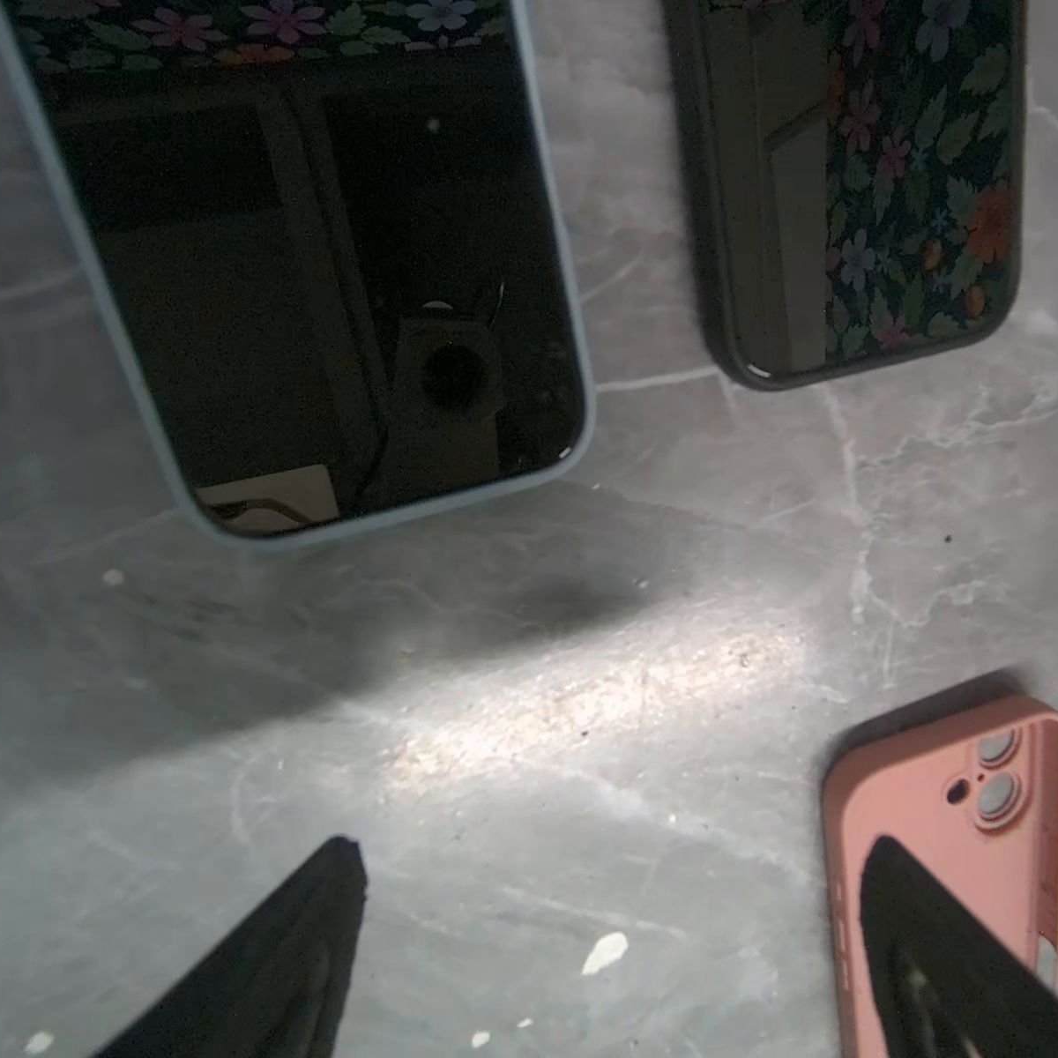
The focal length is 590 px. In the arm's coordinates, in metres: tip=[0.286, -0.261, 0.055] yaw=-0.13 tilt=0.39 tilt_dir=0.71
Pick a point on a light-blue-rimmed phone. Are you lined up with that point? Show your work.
Light-blue-rimmed phone: at (316, 274)
Spot straight below the gripper: (559, 736)
Offset right in the image ≈ -0.041 m
Offset up in the image ≈ 0.090 m
Image right, in the arm's axes = (cos(yaw), sin(yaw)) = (cos(-0.13), sin(-0.13)) = (0.992, -0.130)
Image up, in the arm's axes = (-sin(yaw), cos(yaw)) = (0.130, 0.992)
Move = offset right × image right + offset up × image up = -0.041 × (0.992, -0.130) + 0.090 × (0.130, 0.992) = (-0.029, 0.095) m
New position = tip + move = (0.286, -0.261) + (-0.029, 0.095) = (0.257, -0.166) m
Length of the move = √((-0.029)² + 0.095²) = 0.099 m
Lined up (within 0.02 m)? 0.099 ≥ 0.02, so no
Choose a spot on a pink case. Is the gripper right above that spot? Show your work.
Pink case: at (949, 787)
Spot straight below the gripper: (559, 736)
Offset right in the image ≈ 0.115 m
Offset up in the image ≈ -0.031 m
Image right, in the arm's axes = (cos(yaw), sin(yaw)) = (cos(-0.13), sin(-0.13)) = (0.992, -0.130)
Image up, in the arm's axes = (-sin(yaw), cos(yaw)) = (0.130, 0.992)
Move = offset right × image right + offset up × image up = 0.115 × (0.992, -0.130) + (-0.031) × (0.130, 0.992) = (0.110, -0.046) m
New position = tip + move = (0.286, -0.261) + (0.110, -0.046) = (0.396, -0.307) m
Length of the move = √(0.110² + (-0.046)²) = 0.119 m
Lined up (within 0.02 m)? 0.119 ≥ 0.02, so no
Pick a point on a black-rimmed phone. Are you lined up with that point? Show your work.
Black-rimmed phone: at (859, 183)
Spot straight below the gripper: (559, 736)
Offset right in the image ≈ 0.062 m
Offset up in the image ≈ 0.112 m
Image right, in the arm's axes = (cos(yaw), sin(yaw)) = (cos(-0.13), sin(-0.13)) = (0.992, -0.130)
Image up, in the arm's axes = (-sin(yaw), cos(yaw)) = (0.130, 0.992)
Move = offset right × image right + offset up × image up = 0.062 × (0.992, -0.130) + 0.112 × (0.130, 0.992) = (0.076, 0.103) m
New position = tip + move = (0.286, -0.261) + (0.076, 0.103) = (0.362, -0.158) m
Length of the move = √(0.076² + 0.103²) = 0.128 m
Lined up (within 0.02 m)? 0.128 ≥ 0.02, so no
